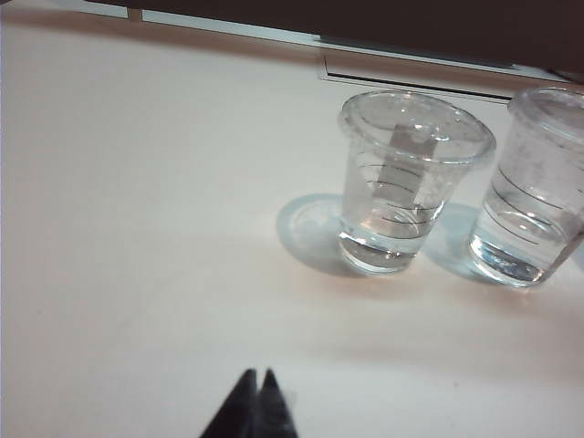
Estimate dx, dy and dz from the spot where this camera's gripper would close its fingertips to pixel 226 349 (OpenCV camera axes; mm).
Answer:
(-33, 37, 143)

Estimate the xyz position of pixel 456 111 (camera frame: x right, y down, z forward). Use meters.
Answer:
(0.105, -0.073, 0.279)

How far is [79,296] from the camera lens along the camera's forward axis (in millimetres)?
252

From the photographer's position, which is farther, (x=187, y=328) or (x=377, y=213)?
(x=377, y=213)

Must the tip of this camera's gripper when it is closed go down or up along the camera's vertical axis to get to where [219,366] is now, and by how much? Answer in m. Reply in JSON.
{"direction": "down", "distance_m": 0.043}

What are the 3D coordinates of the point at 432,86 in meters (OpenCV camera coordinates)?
(0.206, -0.209, 0.648)

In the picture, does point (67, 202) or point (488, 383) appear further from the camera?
point (67, 202)

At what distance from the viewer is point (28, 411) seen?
0.197 m

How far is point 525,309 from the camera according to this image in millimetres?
297

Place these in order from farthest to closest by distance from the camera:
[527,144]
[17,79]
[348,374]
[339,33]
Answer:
1. [339,33]
2. [17,79]
3. [527,144]
4. [348,374]

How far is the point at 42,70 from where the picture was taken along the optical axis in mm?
495

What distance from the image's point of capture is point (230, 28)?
2.349ft

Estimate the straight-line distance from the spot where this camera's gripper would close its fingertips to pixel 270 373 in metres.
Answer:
0.144

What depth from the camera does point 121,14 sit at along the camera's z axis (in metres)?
0.702

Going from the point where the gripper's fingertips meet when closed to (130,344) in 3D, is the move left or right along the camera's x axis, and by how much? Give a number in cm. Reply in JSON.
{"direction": "left", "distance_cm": 8.5}

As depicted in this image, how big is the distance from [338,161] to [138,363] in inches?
10.80

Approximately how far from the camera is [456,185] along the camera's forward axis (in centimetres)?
26.4

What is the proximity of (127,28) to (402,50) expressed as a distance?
461 millimetres

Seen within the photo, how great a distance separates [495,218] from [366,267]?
99mm

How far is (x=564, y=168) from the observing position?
25.1cm

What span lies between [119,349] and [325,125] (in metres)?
0.341

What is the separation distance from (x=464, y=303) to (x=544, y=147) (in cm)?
11.5

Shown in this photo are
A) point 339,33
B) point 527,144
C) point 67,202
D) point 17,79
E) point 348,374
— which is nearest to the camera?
point 348,374

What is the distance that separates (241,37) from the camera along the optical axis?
2.316ft

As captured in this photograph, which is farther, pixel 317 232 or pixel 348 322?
pixel 317 232

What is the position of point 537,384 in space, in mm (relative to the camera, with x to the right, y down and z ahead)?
(142, 99, 249)

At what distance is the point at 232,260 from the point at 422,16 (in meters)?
0.599
